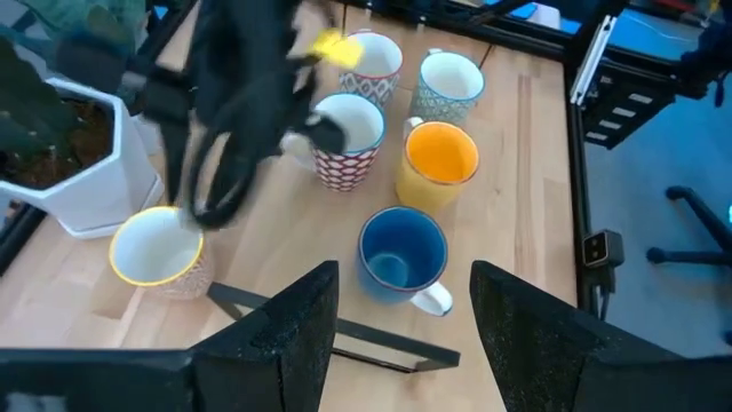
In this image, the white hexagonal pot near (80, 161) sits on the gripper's left.
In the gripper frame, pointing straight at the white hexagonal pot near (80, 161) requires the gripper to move down.
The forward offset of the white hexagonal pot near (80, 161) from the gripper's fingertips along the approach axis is 27.0 cm.
